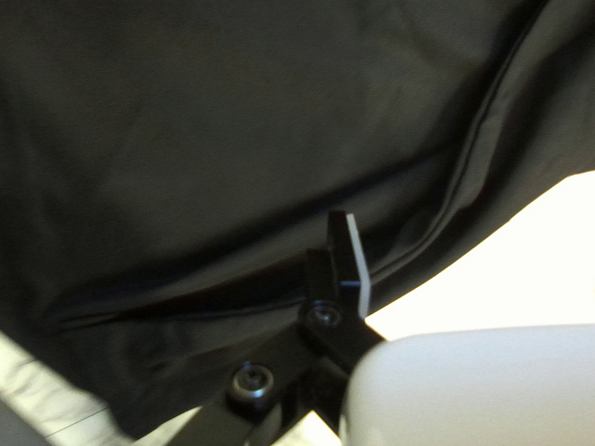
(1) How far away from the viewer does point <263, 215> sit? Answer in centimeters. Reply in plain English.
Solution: Somewhere near 26.8 centimetres.
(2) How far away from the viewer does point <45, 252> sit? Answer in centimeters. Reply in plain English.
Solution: Somewhere near 29.4 centimetres.
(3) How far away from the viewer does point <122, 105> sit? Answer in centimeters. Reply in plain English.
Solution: Somewhere near 25.0 centimetres.
